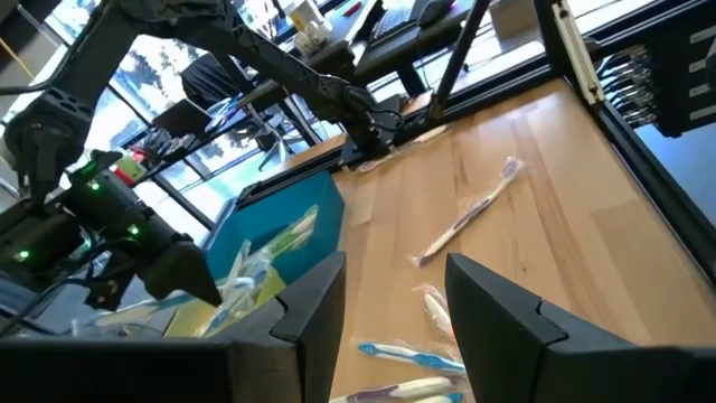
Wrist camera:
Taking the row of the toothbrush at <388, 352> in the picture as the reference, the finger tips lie above it.
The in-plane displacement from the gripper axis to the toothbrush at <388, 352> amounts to 1.8 cm right and 21.9 cm down.
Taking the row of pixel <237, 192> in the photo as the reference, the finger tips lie below it.
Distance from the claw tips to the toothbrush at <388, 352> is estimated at 30.3 cm.
